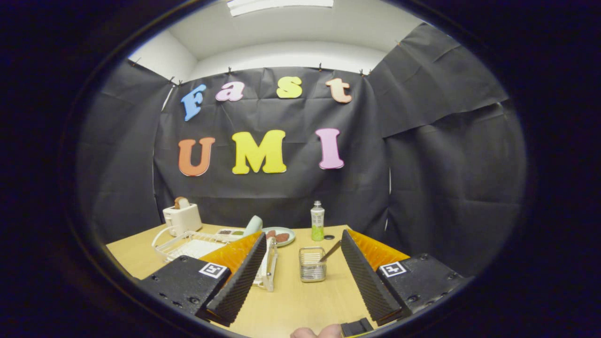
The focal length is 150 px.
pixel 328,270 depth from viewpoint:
374 mm
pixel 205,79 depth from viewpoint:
877 mm
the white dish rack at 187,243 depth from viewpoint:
419 mm
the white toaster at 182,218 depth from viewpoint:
510 mm
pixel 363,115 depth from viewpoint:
995 mm
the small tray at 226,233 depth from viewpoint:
637 mm
